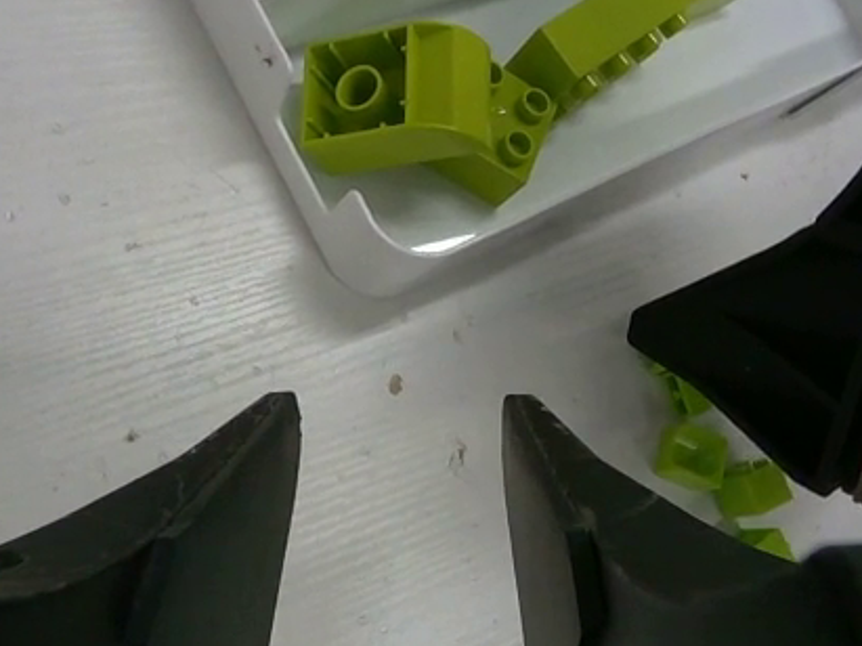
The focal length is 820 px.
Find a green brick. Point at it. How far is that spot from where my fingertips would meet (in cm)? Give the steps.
Where the fingertips would meet: pixel (411, 411), depth ≈ 14.9 cm
Green brick: pixel (758, 487), depth ≈ 25.0 cm
Forward = object depth − fingertip depth = 25.0 − 14.9 = 10.1 cm
Right of the fingertips ≈ 10.2 cm
Down from the fingertips ≈ 3.4 cm
Distance = √(forward² + right² + down²) = √(10.1² + 10.2² + 3.4²) = 14.8 cm
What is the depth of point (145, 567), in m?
0.07
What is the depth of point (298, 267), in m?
0.23
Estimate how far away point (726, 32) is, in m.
0.31
